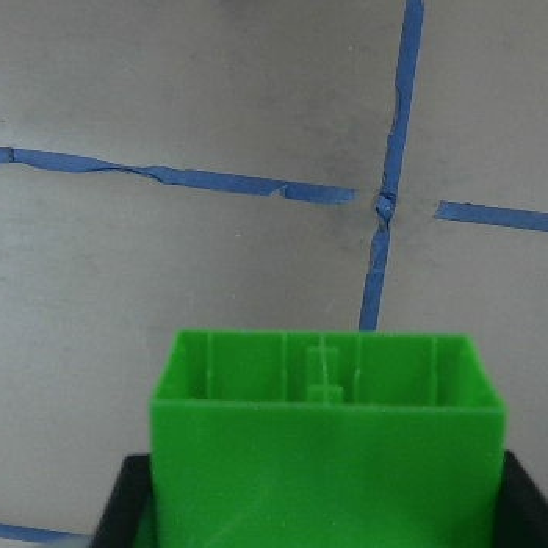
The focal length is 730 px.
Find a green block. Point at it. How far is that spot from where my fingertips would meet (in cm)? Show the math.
Where the fingertips would meet: pixel (316, 486), depth ≈ 16.0 cm
Green block: pixel (338, 457), depth ≈ 13.4 cm
Ahead = object depth − fingertip depth = 13.4 − 16.0 = -2.6 cm
Right of the fingertips ≈ 0.2 cm
Down from the fingertips ≈ -1.5 cm
Total distance = √(ahead² + right² + down²) = √((-2.6)² + 0.2² + (-1.5)²) = 3.0 cm
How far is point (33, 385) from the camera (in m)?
0.441
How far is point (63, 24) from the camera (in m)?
0.393
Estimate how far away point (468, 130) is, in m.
0.393
